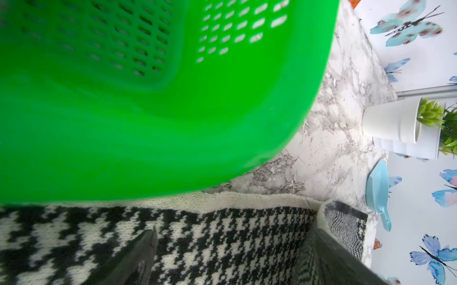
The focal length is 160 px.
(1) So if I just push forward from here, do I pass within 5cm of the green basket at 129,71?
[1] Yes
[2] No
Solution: 2
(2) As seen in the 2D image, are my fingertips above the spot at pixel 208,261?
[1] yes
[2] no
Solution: 1
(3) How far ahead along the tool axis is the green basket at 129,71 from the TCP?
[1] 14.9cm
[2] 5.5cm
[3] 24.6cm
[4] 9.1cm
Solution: 2
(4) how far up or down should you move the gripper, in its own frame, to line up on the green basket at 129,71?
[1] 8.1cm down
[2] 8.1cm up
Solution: 2
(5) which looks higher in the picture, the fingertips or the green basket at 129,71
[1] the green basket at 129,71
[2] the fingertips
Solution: 1
